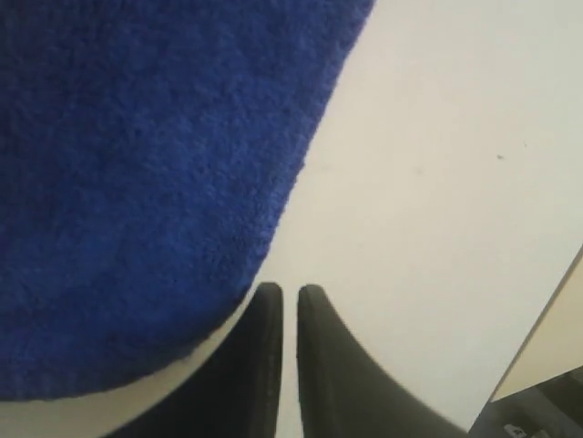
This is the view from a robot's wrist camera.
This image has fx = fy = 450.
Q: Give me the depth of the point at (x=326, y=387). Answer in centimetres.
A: 7.2 cm
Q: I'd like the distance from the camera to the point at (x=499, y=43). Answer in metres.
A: 0.137 m
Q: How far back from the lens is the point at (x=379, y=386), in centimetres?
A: 7.3 cm
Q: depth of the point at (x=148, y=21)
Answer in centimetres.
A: 8.1 cm
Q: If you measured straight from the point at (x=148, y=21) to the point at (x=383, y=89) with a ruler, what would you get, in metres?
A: 0.064 m
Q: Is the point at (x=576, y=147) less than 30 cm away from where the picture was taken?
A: yes
